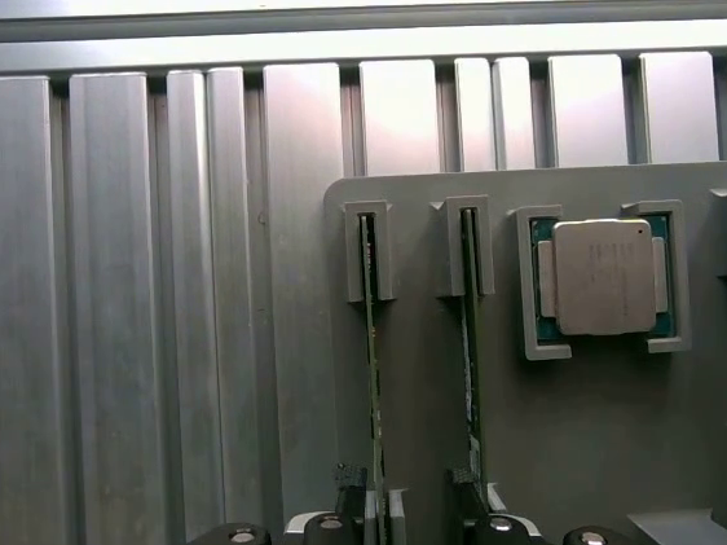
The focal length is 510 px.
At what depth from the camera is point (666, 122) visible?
21.2 centimetres

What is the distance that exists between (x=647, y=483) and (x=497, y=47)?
0.190 meters

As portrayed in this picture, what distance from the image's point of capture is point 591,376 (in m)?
0.199

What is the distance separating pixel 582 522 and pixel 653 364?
0.069m

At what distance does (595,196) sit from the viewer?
0.670ft

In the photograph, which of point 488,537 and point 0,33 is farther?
point 0,33

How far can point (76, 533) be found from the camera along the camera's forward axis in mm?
203

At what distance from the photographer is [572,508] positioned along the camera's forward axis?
196mm

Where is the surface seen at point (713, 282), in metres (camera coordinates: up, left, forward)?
(-0.004, -0.143, 0.202)

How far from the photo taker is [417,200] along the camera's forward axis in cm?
20.5

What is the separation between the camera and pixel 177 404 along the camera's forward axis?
207 mm

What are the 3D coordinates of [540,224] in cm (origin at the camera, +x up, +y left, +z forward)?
(1.8, -6.7, 19.2)

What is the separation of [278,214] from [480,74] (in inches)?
4.05

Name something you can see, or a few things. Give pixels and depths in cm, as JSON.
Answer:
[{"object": "grey holder", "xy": [589, 455], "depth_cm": 19.7}, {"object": "processor chip", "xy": [602, 276], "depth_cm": 18.7}]

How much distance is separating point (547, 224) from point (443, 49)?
8.7 centimetres

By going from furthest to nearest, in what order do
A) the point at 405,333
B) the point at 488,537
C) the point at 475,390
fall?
1. the point at 405,333
2. the point at 475,390
3. the point at 488,537

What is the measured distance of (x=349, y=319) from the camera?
0.204 metres

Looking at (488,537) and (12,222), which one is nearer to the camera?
(488,537)
